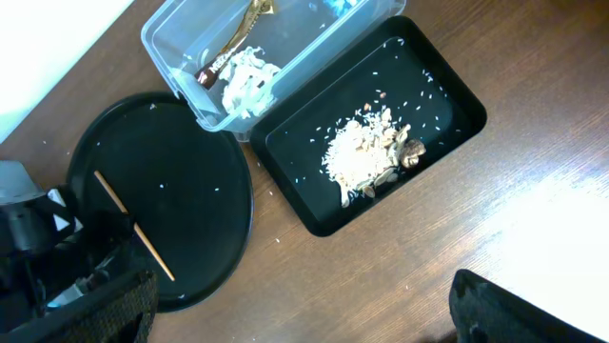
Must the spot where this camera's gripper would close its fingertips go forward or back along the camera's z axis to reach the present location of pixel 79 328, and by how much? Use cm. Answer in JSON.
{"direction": "back", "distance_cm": 3.1}

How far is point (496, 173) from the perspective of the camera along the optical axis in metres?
0.401

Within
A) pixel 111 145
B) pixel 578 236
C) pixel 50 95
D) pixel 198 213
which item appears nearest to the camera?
pixel 578 236

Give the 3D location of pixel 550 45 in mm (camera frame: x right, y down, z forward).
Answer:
(314, -159, 387)

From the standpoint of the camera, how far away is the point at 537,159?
0.389 m

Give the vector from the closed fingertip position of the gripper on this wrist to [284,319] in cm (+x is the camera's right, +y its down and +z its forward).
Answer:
(-2.7, 19.2, 37.5)

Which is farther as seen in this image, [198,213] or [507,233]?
[198,213]

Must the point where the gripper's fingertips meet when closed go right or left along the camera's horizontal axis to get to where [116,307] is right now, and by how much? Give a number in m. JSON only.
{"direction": "left", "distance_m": 0.045}

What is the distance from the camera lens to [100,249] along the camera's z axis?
0.418 m

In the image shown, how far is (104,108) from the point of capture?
21.95 inches

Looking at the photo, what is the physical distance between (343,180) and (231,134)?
184 millimetres

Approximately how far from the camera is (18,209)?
0.319m

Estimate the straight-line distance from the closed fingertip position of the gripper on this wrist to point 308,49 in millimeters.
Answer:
317

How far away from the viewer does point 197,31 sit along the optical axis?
483mm

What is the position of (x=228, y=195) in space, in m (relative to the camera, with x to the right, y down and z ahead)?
(-0.116, 0.039, 0.489)

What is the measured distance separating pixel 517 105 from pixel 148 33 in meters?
0.498

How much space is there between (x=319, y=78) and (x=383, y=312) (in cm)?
34.4

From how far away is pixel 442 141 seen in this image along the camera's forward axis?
1.362 ft

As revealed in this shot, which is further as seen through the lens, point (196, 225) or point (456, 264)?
point (196, 225)

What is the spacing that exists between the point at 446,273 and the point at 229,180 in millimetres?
341

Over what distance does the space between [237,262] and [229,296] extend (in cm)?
6.6

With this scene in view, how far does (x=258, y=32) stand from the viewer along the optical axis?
0.479 metres

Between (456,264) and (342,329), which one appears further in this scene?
(342,329)

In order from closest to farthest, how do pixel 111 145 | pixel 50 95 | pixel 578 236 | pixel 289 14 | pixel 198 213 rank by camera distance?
pixel 578 236 < pixel 289 14 < pixel 198 213 < pixel 111 145 < pixel 50 95

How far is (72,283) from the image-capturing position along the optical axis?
1.202 ft

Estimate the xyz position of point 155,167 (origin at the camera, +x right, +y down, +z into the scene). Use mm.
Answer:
(-248, -6, 522)

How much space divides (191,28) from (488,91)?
0.435 m
